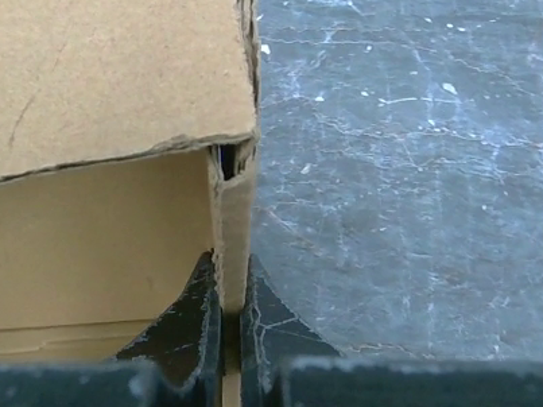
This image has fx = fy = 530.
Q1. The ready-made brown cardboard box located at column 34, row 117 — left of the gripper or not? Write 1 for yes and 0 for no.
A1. 1

